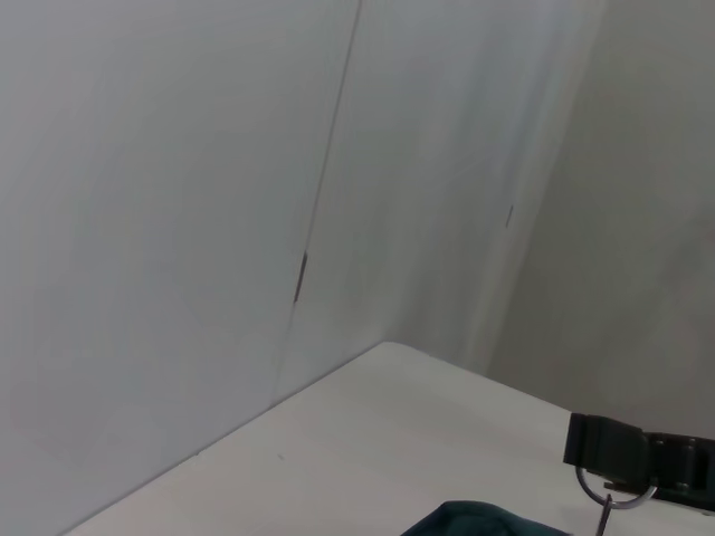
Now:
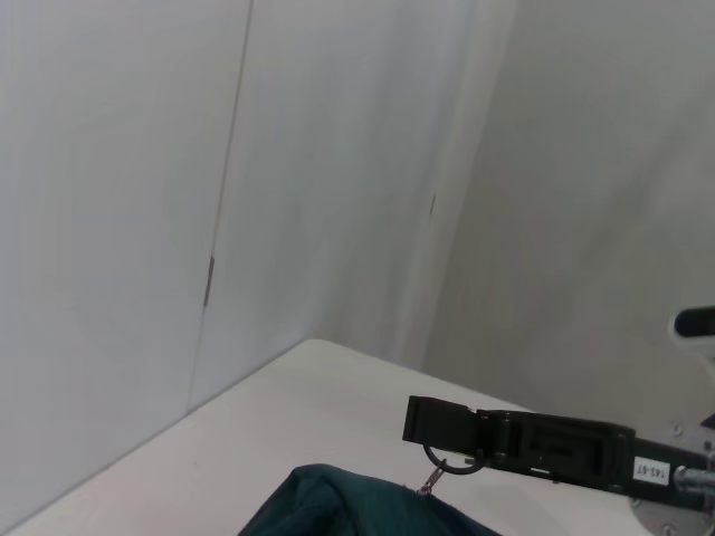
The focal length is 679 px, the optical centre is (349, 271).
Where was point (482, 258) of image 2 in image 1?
[555, 268]
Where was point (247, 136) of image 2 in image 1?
[345, 135]
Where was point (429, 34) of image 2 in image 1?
[519, 37]
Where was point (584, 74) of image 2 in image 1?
[672, 82]
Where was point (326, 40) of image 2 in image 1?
[424, 41]
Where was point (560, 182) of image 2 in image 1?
[642, 193]
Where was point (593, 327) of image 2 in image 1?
[671, 345]
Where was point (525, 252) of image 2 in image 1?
[602, 264]
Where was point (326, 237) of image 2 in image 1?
[409, 239]
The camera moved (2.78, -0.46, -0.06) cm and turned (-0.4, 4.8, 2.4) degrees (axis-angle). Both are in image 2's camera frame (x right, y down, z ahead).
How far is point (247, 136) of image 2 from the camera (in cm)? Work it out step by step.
Same point in image 1: (345, 135)
Lens distortion: small
Without the rotation = (345, 135) rotated by (0.4, -4.8, -2.4) degrees = (282, 131)
Parallax in x = 282 − 247 = 35 px
Pixels from centre = 282 − 349 = -67 px
Depth = (focal length × move right − pixels from centre × move ahead) ÷ parallax = (679 × 2.78 − (-67) × (-0.06)) ÷ 35 = (1887.62 − 4.02) ÷ 35 = 1883.6 ÷ 35 = 53.8 cm
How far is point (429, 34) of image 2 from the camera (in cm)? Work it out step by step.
Same point in image 1: (519, 37)
Lens distortion: small
Without the rotation = (519, 37) rotated by (0.4, -4.8, -2.4) degrees = (450, 30)
Parallax in x = 450 − 429 = 21 px
Pixels from centre = 450 − 349 = 101 px
Depth = (focal length × move right − pixels from centre × move ahead) ÷ parallax = (679 × 2.78 − 101 × (-0.06)) ÷ 21 = (1887.62 − (-6.06)) ÷ 21 = 1893.68 ÷ 21 = 90.2 cm
